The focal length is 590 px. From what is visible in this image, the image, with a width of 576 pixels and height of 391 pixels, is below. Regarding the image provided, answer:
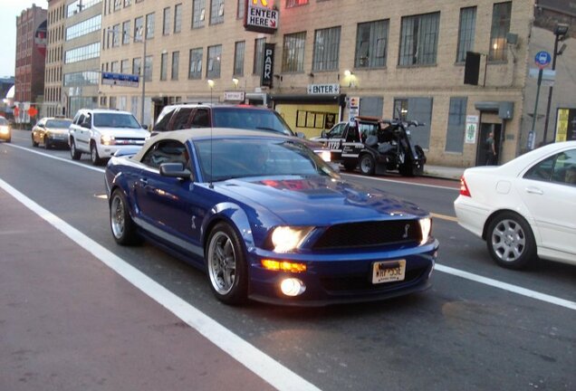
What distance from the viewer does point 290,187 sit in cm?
537

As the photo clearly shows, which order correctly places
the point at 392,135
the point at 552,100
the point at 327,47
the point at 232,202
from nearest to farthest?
1. the point at 232,202
2. the point at 392,135
3. the point at 552,100
4. the point at 327,47

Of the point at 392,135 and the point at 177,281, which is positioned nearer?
the point at 177,281

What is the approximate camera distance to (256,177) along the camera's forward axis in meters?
5.75

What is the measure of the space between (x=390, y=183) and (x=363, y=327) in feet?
45.2

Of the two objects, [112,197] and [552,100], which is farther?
[552,100]

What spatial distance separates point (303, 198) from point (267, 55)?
3438 cm

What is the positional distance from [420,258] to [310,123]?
3211 centimetres

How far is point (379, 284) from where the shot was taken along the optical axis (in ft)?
15.8

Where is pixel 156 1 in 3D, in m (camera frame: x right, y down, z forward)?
(-12.14, -17.90, 54.38)

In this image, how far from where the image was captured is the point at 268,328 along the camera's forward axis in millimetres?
4598

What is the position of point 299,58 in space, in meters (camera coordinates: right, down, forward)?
(0.70, -8.53, 36.69)

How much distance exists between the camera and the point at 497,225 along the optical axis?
703 cm

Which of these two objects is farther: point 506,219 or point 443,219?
point 443,219

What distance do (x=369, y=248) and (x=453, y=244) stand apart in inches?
145

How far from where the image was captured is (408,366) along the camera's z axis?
395 centimetres

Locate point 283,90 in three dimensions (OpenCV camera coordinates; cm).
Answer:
(-26, -674, 3772)

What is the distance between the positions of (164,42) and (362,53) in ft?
85.8

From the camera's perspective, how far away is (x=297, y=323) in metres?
4.71

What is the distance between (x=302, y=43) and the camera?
36.3 meters

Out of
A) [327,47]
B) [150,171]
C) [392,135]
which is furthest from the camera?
[327,47]

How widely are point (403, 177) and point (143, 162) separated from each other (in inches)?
599

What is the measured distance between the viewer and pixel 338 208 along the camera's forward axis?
15.9 feet
